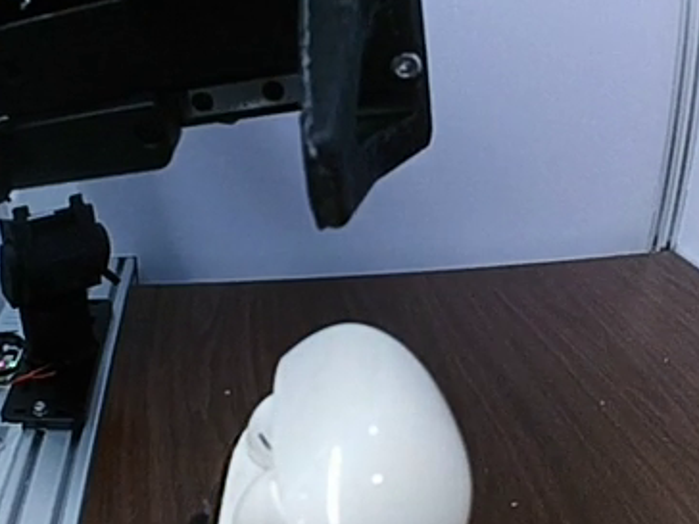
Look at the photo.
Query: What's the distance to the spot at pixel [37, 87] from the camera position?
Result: Approximately 156 mm.
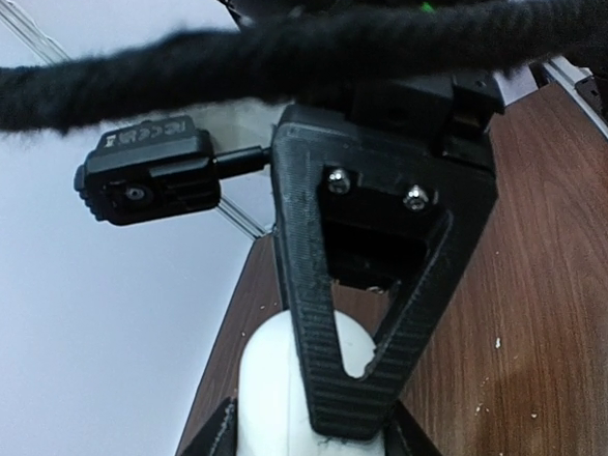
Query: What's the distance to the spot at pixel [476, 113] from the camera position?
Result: Approximately 91 mm.
